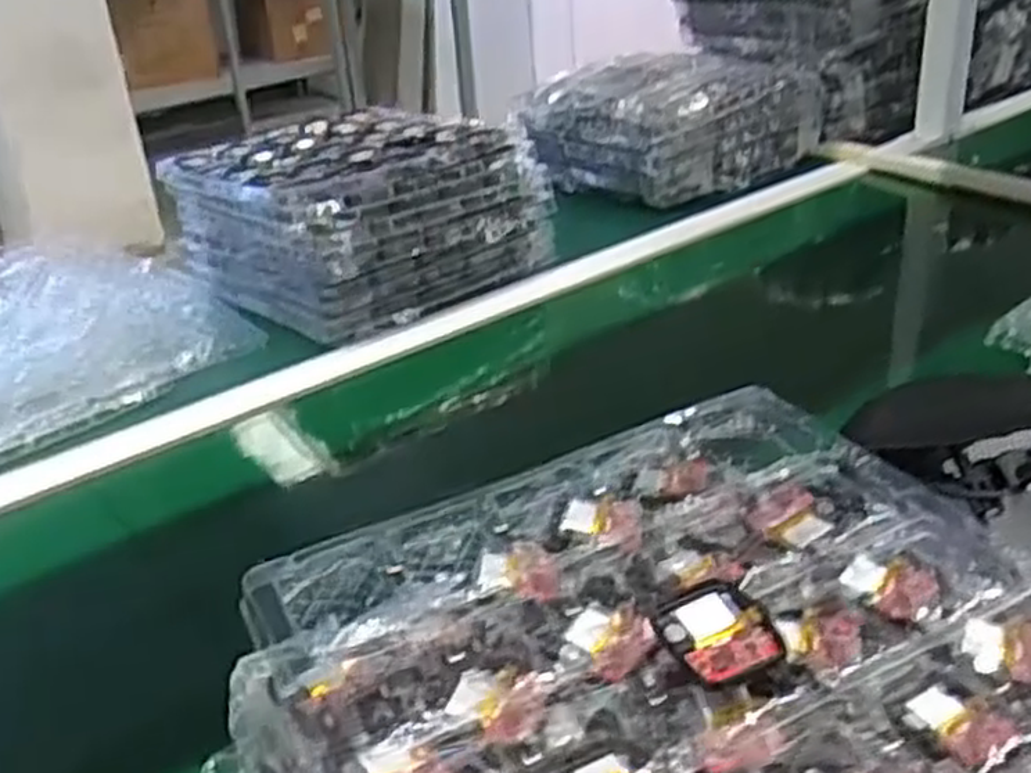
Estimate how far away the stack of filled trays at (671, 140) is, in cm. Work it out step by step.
Edge pixels: (520, 118), (822, 118)
Real size ≈ 37.9 cm
Size in pixels = 822 - 520 = 302 px
Focal length ≈ 1040 px
Depth = focal length · real size / size in pixels = 1040 · 37.9 / 302 = 130.5 cm
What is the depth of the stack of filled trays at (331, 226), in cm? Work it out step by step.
Edge pixels: (186, 261), (541, 166)
Real size ≈ 37.2 cm
Size in pixels = √((541 - 186)² + (261 - 166)²) = 367 px
Depth = focal length · real size / size in pixels = 1040 · 37.2 / 367 = 105.4 cm
